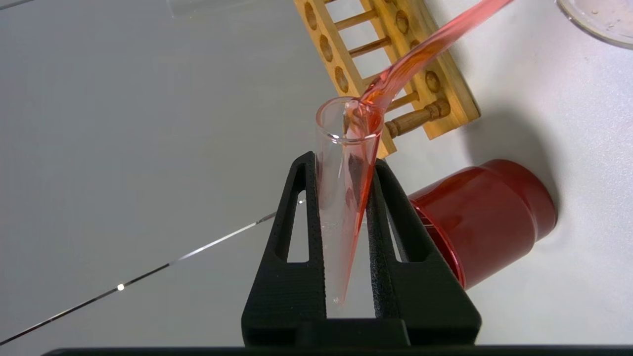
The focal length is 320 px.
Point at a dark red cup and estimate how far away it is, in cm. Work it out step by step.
Position in the image: (486, 210)
Endpoints: (463, 169), (515, 260)
Apparent size = √((515 − 463)² + (260 − 169)²) = 105 px
True size ≈ 7.2 cm
Distance from the camera = focal length × true size / apparent size = 320 × 7.2 / 105 = 21.9 cm
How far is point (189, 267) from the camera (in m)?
0.432
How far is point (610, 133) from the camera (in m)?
0.171
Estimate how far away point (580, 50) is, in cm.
16.6
